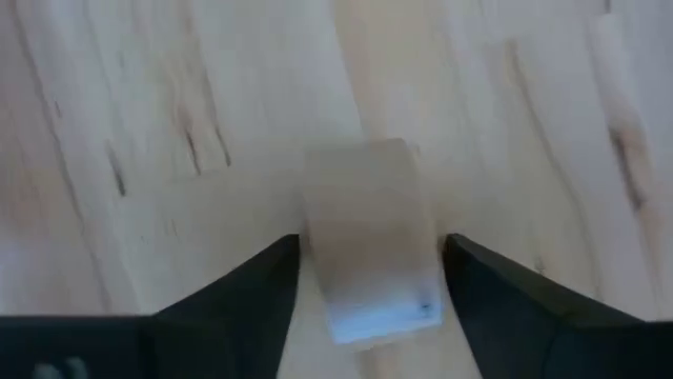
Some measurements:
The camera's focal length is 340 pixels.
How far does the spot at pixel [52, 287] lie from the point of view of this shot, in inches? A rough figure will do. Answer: 4 in.
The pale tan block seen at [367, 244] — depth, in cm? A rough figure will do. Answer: 10 cm.
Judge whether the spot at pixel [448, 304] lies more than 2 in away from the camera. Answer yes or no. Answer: Yes.
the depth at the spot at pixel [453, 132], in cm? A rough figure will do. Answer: 11 cm.
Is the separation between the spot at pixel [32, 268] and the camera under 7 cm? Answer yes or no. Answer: No.
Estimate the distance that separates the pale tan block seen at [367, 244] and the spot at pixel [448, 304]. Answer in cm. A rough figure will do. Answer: 4 cm.
